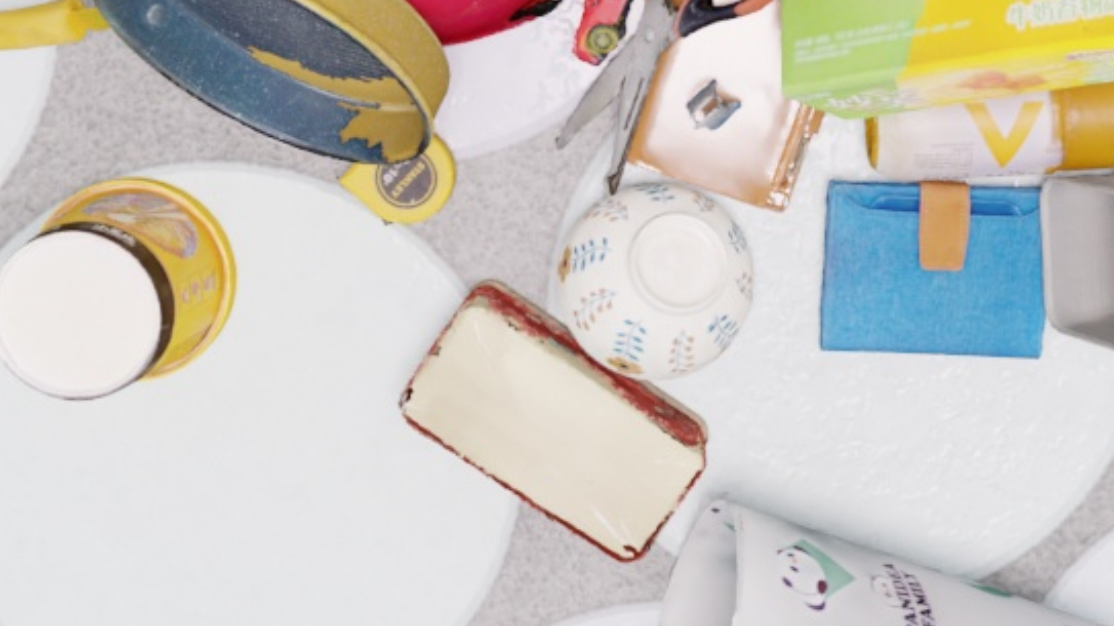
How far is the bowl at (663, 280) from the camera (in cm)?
105.7
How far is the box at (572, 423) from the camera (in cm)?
107.7
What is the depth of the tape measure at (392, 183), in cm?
108.8
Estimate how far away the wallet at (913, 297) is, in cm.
109.3
